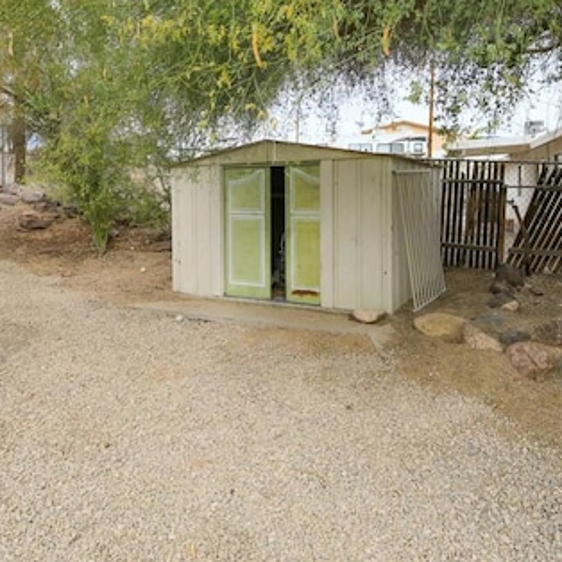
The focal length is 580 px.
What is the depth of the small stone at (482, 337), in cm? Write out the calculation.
Edges: (462, 333), (503, 350)
True size ≈ 34.5 cm
Size in the image = √((503 - 462)² + (350 - 333)²) = 44 px
Distance = focal length · true size / size in the image = 580 · 34.5 / 44 = 454.8 cm
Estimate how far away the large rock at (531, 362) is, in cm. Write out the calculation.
Edges: (504, 353), (559, 353)
True size ≈ 37.5 cm
Size in the image = 559 - 504 = 55 px
Distance = focal length · true size / size in the image = 580 · 37.5 / 55 = 395.5 cm
